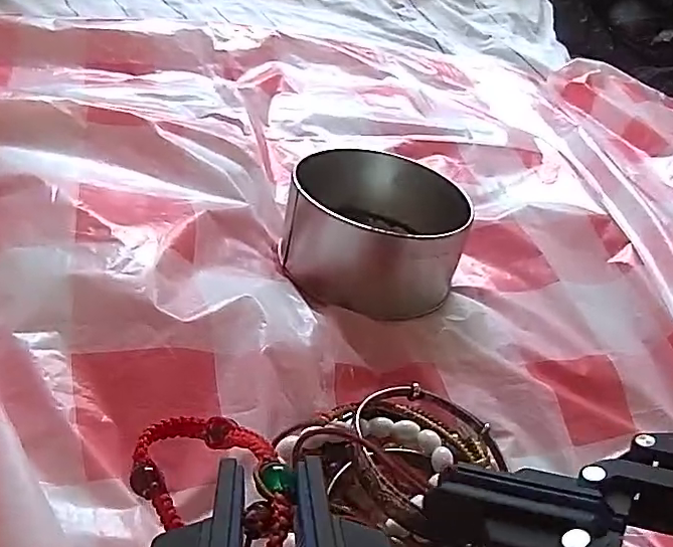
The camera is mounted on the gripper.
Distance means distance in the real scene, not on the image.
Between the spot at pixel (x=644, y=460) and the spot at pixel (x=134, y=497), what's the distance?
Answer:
~0.170 meters
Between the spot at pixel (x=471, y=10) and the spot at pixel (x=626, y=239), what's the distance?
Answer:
~0.654 meters
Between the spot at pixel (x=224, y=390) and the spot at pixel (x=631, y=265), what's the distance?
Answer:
~0.282 meters
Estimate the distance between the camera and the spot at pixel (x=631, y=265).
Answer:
~0.375 meters
